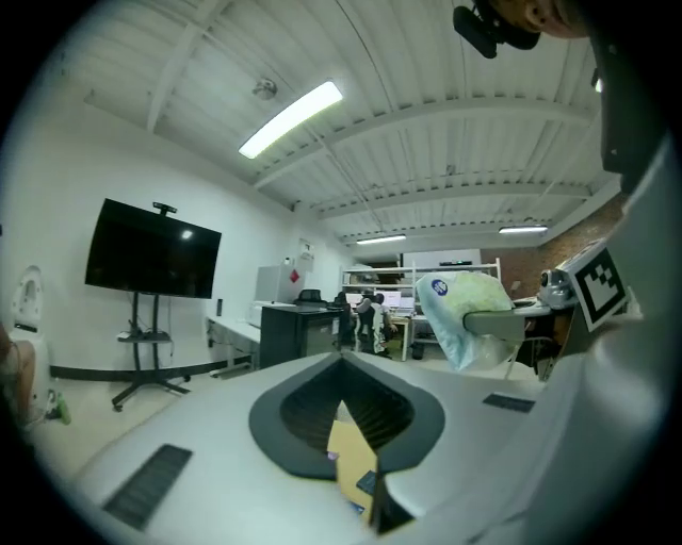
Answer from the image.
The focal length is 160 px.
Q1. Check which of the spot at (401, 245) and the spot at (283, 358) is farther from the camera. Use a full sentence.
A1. Measured from the camera, the farther of the spot at (401, 245) and the spot at (283, 358) is the spot at (401, 245).

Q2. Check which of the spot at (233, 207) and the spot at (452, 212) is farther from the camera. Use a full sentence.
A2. Measured from the camera, the farther of the spot at (233, 207) and the spot at (452, 212) is the spot at (452, 212).

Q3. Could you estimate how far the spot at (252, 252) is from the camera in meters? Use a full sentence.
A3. Relative to the camera, the spot at (252, 252) sits at a depth of 3.59 meters.

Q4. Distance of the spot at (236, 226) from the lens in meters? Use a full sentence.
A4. The range from the camera to the spot at (236, 226) is 3.22 meters.

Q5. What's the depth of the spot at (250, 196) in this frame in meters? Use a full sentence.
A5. As far as I can tell, the spot at (250, 196) is 3.58 meters from the camera.

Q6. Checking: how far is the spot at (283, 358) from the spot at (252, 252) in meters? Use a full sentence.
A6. The spot at (283, 358) and the spot at (252, 252) are 3.16 meters apart.

